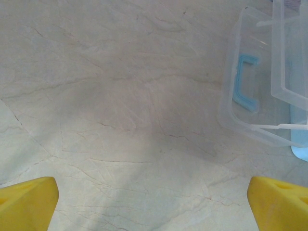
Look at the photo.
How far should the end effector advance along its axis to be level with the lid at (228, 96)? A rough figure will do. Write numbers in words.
twenty-eight centimetres
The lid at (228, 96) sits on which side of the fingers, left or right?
right
